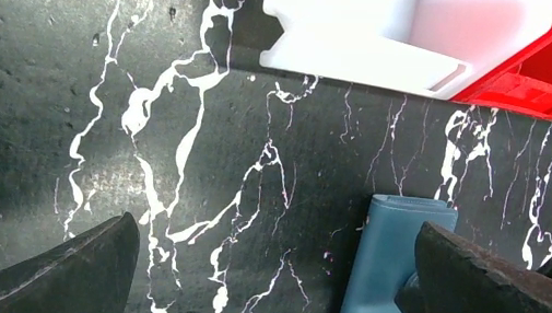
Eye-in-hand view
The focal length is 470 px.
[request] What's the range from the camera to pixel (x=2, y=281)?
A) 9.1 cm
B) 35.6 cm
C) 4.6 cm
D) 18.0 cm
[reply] A
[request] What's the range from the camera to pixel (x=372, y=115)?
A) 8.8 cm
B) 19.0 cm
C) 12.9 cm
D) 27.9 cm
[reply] D
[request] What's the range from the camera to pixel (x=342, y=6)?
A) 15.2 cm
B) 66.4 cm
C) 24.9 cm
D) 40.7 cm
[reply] C
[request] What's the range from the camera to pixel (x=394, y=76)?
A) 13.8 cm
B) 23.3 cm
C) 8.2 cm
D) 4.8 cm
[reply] B
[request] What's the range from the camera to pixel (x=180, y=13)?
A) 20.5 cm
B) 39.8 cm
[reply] A
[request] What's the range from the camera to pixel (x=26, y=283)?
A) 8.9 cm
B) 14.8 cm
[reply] A
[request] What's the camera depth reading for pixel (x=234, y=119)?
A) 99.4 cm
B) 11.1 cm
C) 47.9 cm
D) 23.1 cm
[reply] D
